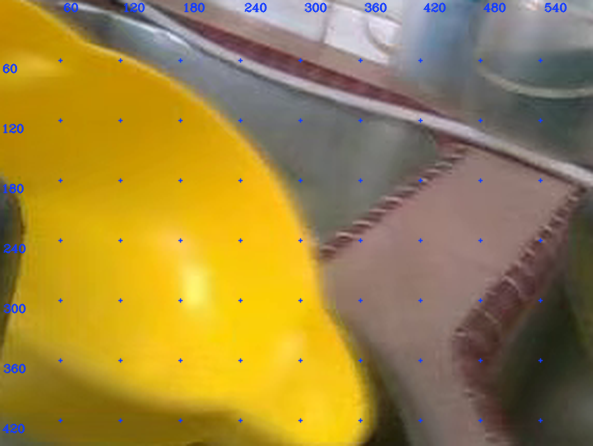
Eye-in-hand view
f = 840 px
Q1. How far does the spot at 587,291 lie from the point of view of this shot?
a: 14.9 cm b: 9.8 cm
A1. b

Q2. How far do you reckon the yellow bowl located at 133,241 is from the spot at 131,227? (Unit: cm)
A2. 0.4 cm

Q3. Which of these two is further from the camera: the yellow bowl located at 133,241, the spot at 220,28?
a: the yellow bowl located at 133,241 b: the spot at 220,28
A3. b

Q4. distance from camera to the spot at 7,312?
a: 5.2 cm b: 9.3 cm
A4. b

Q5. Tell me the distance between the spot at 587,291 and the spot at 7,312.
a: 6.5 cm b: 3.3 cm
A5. a

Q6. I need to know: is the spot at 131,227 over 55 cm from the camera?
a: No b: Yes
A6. a

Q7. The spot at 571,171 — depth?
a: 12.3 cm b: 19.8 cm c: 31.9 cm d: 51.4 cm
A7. d

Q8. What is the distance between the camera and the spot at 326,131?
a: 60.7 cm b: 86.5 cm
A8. a

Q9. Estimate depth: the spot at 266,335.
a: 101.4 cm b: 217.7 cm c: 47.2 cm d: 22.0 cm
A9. d

